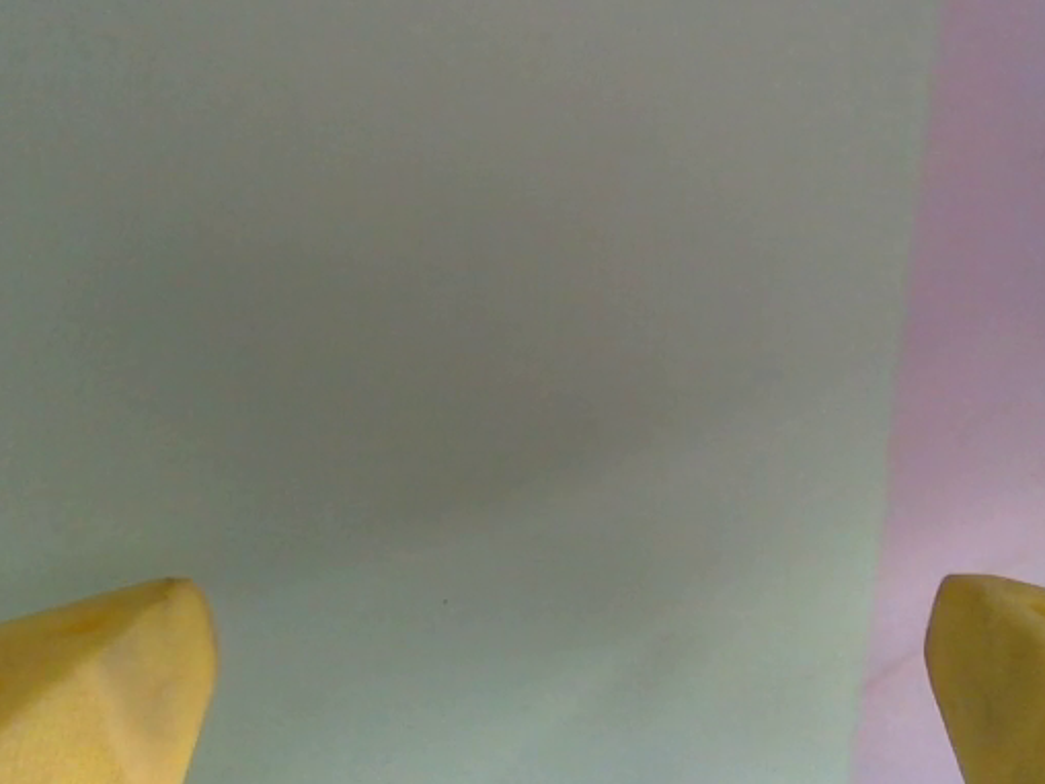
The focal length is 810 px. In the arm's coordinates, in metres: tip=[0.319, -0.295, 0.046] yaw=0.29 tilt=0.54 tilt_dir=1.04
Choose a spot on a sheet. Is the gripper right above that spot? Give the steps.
Sheet: at (413, 239)
Where the gripper would land: (494, 541)
Error right in the picture ≈ -0.011 m
Error up in the picture ≈ 0.045 m
Picture right, in the arm's axes = (cos(yaw), sin(yaw)) = (cos(0.29), sin(0.29)) = (0.958, 0.286)
Picture up, in the arm's axes = (-sin(yaw), cos(yaw)) = (-0.286, 0.958)
Move = error right · picture right + error up · picture up = -0.011 · (0.958, 0.286) + 0.045 · (-0.286, 0.958) = (-0.023, 0.040) m
Target = tip + move = (0.319, -0.295) + (-0.023, 0.040) = (0.296, -0.255) m
Distance to move = √((-0.023)² + 0.040²) = 0.046 m
Lined up (within 0.02 m)? 0.046 ≥ 0.02, so no
